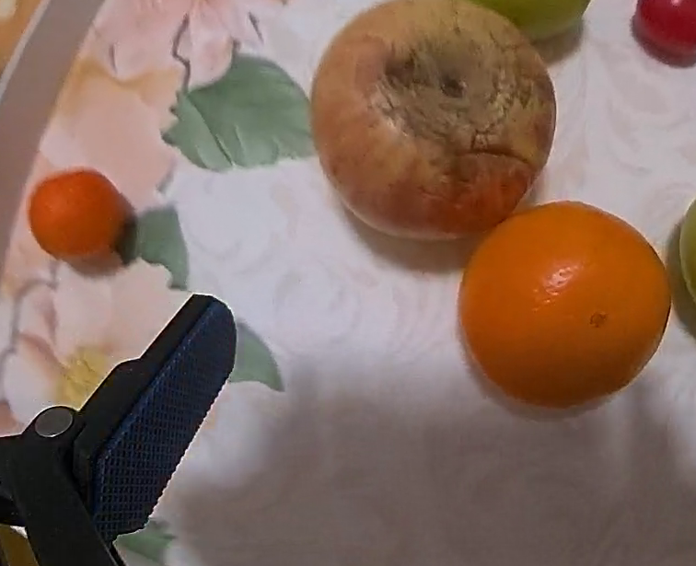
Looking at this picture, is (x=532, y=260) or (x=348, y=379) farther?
(x=348, y=379)

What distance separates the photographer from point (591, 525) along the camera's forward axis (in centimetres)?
16.1

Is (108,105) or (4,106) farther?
(108,105)

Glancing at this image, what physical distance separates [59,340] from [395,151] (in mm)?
154

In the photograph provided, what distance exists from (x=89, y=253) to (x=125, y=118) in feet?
0.203

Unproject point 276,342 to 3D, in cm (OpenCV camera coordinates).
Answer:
(-2.4, 2.0, 18.9)

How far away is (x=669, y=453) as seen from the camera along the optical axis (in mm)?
161

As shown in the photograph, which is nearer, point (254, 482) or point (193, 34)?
point (254, 482)

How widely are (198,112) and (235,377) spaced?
10.0cm

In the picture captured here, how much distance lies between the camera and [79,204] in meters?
0.179

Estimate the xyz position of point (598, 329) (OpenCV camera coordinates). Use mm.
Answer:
(60, 13, 129)

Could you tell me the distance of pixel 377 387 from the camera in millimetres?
181

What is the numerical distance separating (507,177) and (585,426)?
0.286 feet

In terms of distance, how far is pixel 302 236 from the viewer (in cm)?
19.4

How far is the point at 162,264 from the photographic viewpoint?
200mm

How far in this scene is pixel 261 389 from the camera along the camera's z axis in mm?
187

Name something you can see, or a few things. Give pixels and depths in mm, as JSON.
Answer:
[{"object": "white tablecloth", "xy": [390, 461], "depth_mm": 176}, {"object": "big orange", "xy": [562, 305], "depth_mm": 131}, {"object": "small mandarin", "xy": [77, 214], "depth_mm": 179}, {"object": "wrinkled apple", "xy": [434, 116], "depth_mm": 132}]

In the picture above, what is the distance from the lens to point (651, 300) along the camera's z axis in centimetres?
13.2
